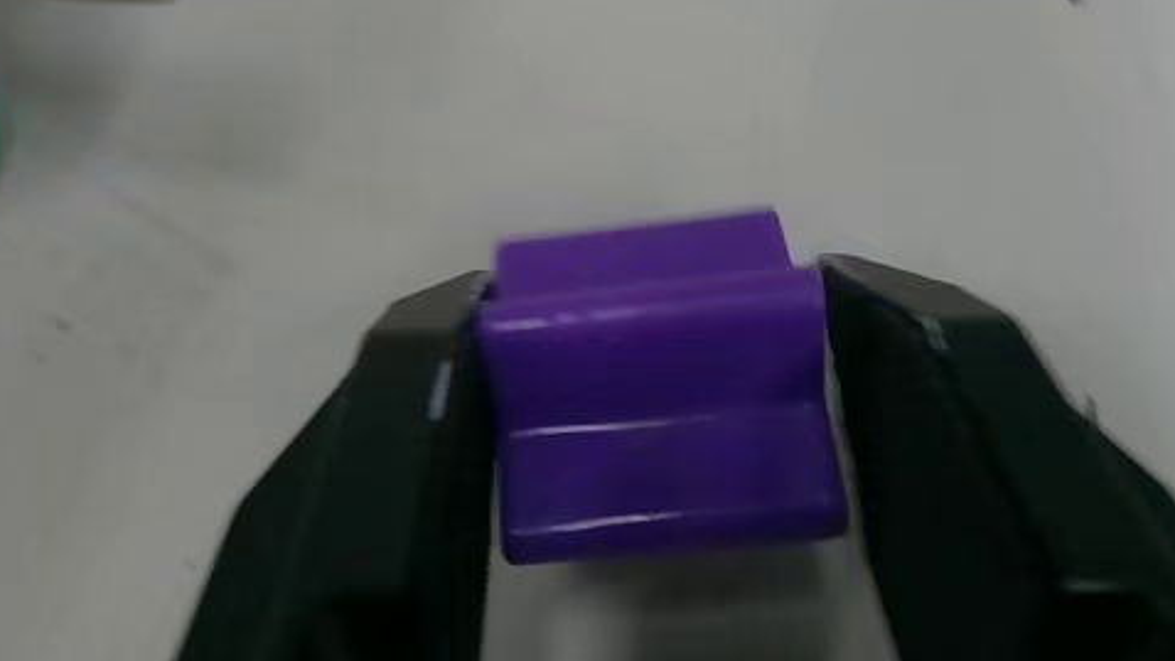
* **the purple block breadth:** 30 mm
